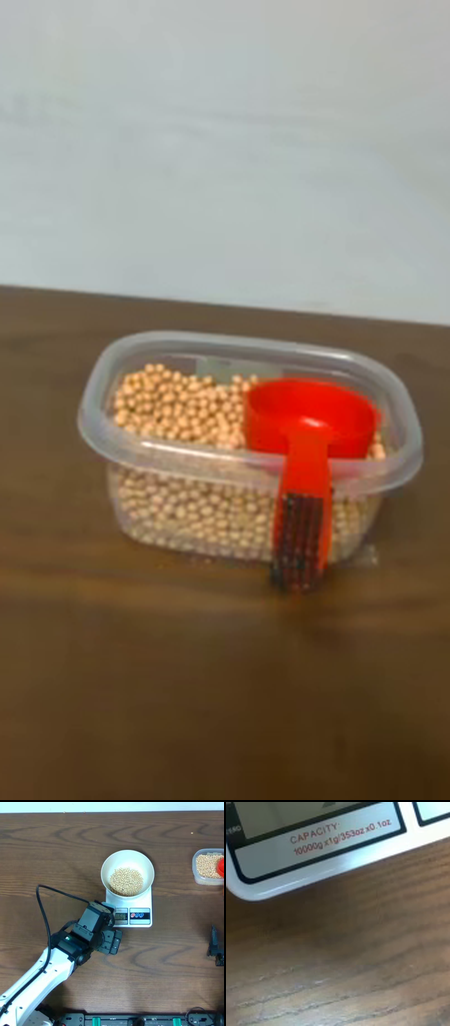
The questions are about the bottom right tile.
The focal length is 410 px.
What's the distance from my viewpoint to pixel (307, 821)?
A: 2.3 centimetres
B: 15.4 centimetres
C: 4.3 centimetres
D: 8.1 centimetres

B

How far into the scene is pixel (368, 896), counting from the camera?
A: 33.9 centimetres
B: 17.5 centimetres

B

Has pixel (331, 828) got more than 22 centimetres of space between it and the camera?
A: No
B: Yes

A

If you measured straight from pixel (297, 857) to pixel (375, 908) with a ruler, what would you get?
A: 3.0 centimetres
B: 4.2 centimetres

B

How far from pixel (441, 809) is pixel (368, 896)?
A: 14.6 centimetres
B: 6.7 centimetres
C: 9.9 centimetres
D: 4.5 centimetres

D

